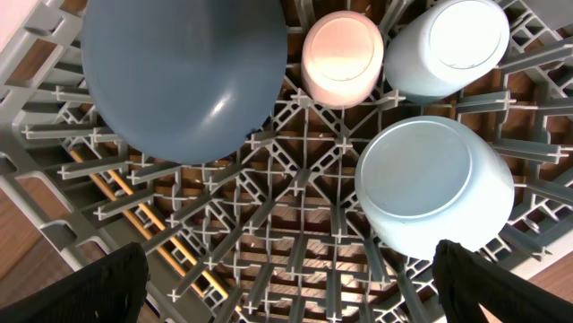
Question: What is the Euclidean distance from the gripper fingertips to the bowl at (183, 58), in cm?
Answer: That's about 18 centimeters.

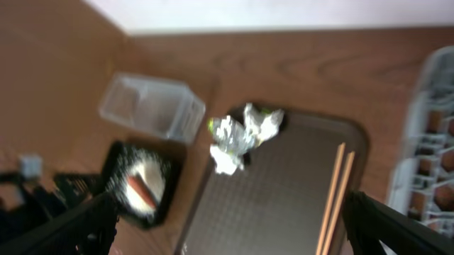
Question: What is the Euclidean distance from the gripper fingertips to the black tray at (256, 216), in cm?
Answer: That's about 39 centimeters.

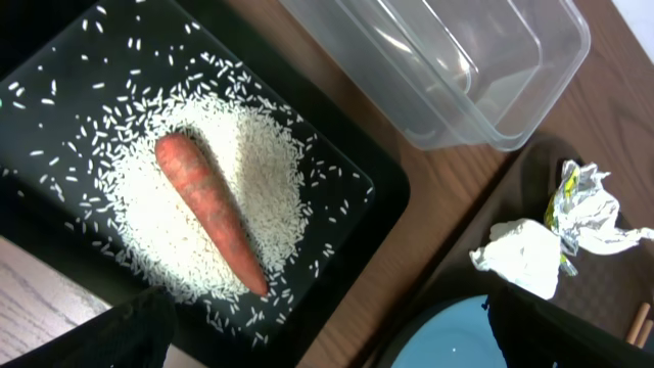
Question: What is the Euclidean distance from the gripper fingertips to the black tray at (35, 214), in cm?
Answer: That's about 22 centimeters.

